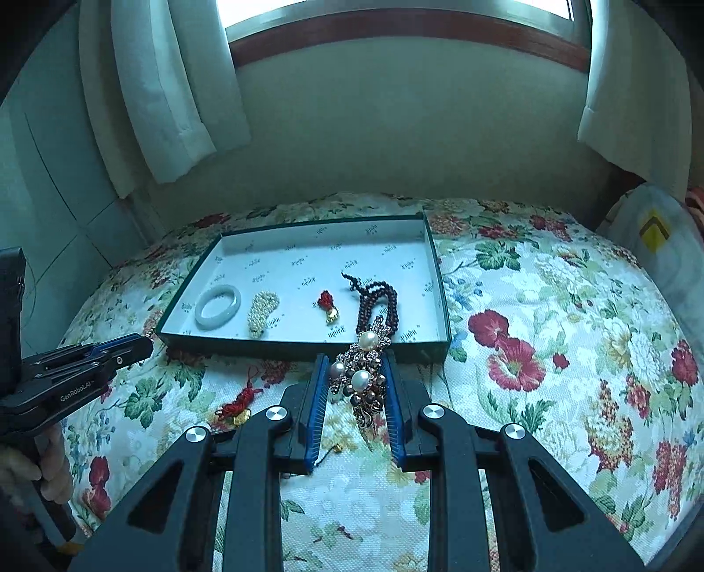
The depth of the spot at pixel column 367, row 453 is 0.187 m.
From the viewpoint of this photo, the spot at pixel column 575, row 242 is 0.343 m away.
Relative to the camera, the spot at pixel column 372, row 187 sits at a depth of 0.576 m.
The depth of the spot at pixel column 303, row 115 is 0.474 m.
The distance of the spot at pixel column 281, row 226 from the spot at pixel column 303, row 115 is about 0.288 m.
